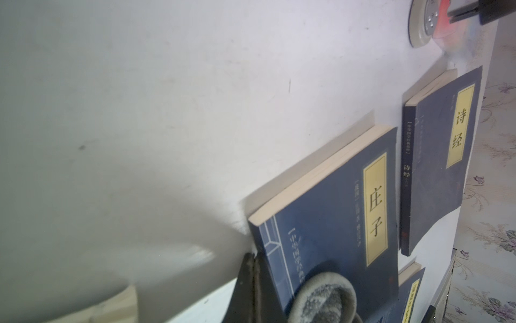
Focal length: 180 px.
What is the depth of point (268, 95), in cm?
8.2
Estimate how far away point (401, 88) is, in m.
0.152
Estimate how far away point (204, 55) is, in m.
0.065
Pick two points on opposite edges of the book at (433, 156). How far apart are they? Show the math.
Actual size ~ 18.7 cm
Edge pixels: (422, 237), (445, 71)
Size in pixels = sqrt((445 - 422)**2 + (237 - 71)**2) = 168 px
